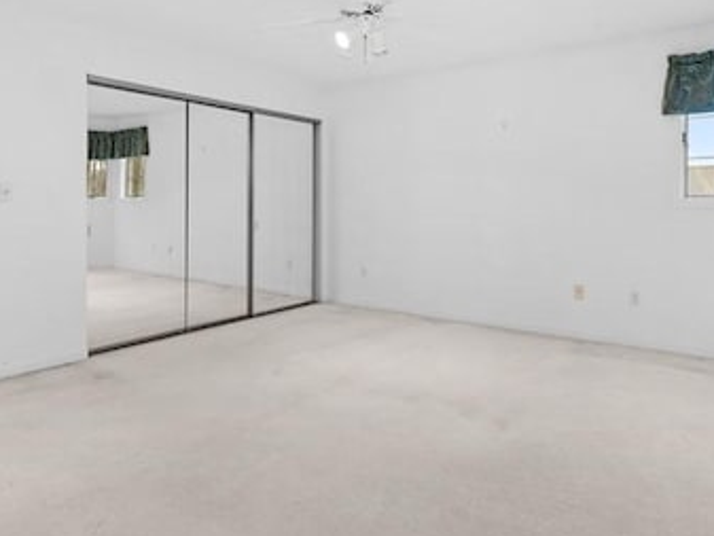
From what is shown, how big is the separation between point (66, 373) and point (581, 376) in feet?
10.9

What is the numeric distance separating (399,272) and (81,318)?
3050mm

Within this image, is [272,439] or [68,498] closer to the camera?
[68,498]

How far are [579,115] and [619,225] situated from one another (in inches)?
37.1

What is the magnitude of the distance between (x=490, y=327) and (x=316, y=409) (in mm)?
2538

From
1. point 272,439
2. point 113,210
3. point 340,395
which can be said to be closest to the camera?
point 272,439

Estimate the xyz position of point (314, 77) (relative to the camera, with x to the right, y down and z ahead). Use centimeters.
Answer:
(-45, -196, 568)

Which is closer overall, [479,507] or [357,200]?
[479,507]

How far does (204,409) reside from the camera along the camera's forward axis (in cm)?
317

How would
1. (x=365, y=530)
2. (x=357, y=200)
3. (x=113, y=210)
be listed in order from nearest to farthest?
(x=365, y=530) → (x=113, y=210) → (x=357, y=200)

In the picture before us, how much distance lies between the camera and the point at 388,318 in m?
5.61

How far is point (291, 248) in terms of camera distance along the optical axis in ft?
20.2

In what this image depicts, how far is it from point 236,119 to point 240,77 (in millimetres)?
428

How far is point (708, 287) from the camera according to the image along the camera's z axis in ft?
14.4

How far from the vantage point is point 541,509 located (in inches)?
90.2

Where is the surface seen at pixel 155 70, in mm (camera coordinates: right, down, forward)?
(-1588, -1552, 4284)

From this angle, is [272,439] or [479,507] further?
[272,439]

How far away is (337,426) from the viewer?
2996mm

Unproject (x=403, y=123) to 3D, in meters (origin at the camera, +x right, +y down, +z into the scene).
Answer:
(0.45, -1.46, 5.69)

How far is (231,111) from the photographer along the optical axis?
5.20m

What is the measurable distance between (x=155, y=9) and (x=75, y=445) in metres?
2.70

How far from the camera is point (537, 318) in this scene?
16.8 ft

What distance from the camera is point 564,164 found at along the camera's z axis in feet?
16.0
